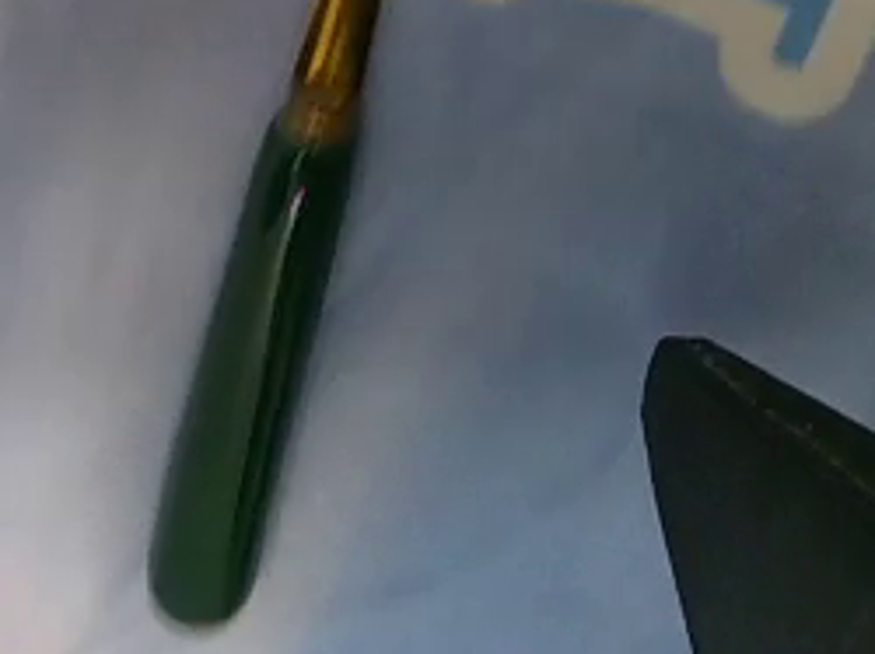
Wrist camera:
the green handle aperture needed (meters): 0.013
